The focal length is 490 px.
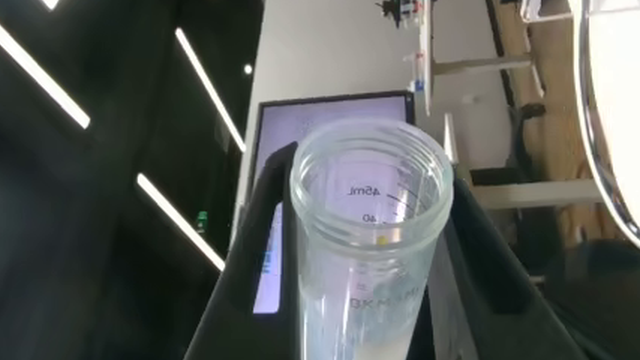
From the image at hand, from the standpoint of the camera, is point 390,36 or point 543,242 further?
point 390,36

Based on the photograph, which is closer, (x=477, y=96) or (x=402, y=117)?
(x=402, y=117)

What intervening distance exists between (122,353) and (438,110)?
10.045ft

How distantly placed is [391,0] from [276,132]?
1186 millimetres

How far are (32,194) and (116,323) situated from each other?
115.3cm

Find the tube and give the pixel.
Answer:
(361, 275)

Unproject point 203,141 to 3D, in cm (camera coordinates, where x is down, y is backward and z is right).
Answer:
(-37.2, -470.7, -113.9)

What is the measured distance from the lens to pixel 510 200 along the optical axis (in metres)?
1.56

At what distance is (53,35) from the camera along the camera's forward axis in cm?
356.0

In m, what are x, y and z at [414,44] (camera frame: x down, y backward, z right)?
(-1.044, -3.732, 0.726)

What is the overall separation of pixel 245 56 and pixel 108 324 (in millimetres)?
3142

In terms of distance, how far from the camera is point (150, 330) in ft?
12.91

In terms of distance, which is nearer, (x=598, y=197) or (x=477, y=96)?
(x=598, y=197)

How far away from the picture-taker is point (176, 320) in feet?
13.70

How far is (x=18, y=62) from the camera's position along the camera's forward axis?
328.9cm

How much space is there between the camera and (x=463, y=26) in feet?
13.42

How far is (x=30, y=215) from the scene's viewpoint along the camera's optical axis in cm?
323.7

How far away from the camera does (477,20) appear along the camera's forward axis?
4.09 metres
